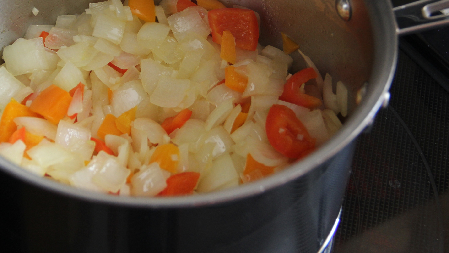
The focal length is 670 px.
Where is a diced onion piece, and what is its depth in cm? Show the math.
Pixel: (28, 57)
Endpoints: (2, 57), (56, 56)
Apparent size = √((56 − 2)² + (57 − 56)²) = 54 px
Actual size ≈ 2.8 cm
Distance = focal length × actual size ÷ apparent size = 670 × 2.8 ÷ 54 = 34.7 cm
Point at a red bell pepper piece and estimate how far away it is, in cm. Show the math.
Pixel: (287, 132)
Endpoints: (270, 106), (302, 153)
Apparent size = √((302 − 270)² + (153 − 106)²) = 57 px
Actual size ≈ 2.7 cm
Distance = focal length × actual size ÷ apparent size = 670 × 2.7 ÷ 57 = 31.7 cm
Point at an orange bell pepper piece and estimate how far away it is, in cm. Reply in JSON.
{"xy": [9, 118], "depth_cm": 32.7}
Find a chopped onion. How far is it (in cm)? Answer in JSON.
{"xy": [0, 87], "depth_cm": 34.5}
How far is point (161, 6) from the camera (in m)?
0.388
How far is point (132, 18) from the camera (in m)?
0.375
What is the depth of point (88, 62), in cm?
36.0
